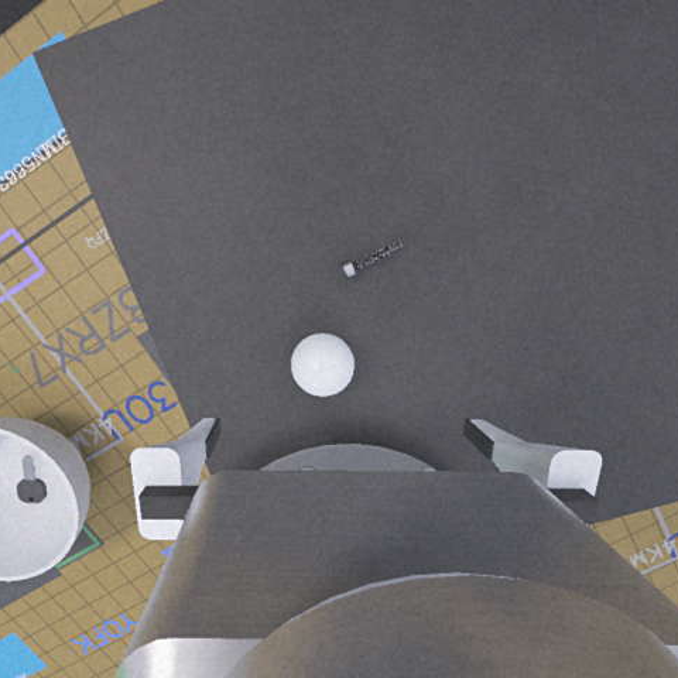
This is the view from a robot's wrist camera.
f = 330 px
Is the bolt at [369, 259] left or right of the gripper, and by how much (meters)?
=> 0.026 m right
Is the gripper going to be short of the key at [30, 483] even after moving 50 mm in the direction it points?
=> Yes
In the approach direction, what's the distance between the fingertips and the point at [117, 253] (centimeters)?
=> Approximately 8.6 cm
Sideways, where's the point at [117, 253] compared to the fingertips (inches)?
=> 5.4 in left
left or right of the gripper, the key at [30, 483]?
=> Left
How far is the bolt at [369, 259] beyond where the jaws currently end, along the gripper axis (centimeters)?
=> Approximately 8.0 cm
